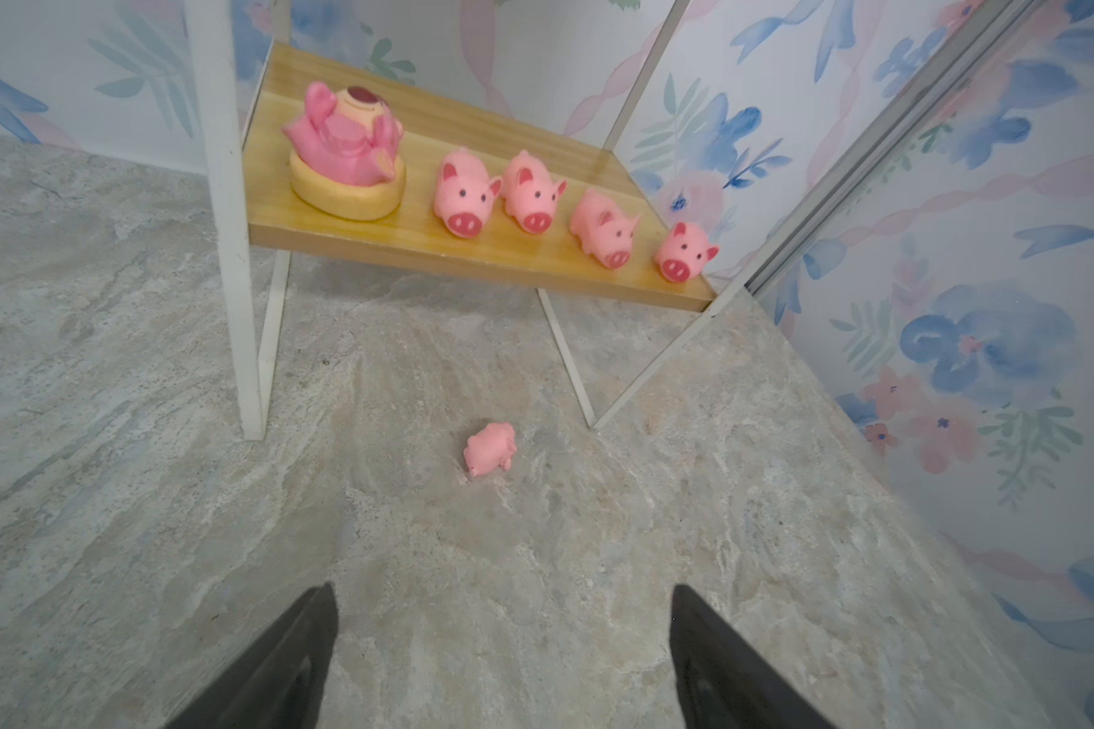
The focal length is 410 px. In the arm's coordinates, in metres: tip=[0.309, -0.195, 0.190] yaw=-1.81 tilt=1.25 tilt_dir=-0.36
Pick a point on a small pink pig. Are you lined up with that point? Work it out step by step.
Small pink pig: pixel (466, 191)
Spot straight below the gripper: (387, 704)
Gap right in the picture ≈ -0.020 m, ignoring height (the point only appears right of the landing spot because of the viewpoint)
Gap up in the picture ≈ 0.171 m
Picture right, in the arm's axes = (cos(yaw), sin(yaw)) = (cos(-1.81), sin(-1.81)) = (-0.237, -0.972)
Picture up, in the arm's axes = (-sin(yaw), cos(yaw)) = (0.972, -0.237)
Move = gap right * picture right + gap up * picture up = -0.020 * (-0.237, -0.972) + 0.171 * (0.972, -0.237) = (0.171, -0.021) m
New position = tip + move = (0.309, -0.195) + (0.171, -0.021) = (0.480, -0.216) m
Length of the move = sqrt(0.171^2 + (-0.021)^2) = 0.172 m
Lined up (within 0.02 m)? 0.172 >= 0.02, so no
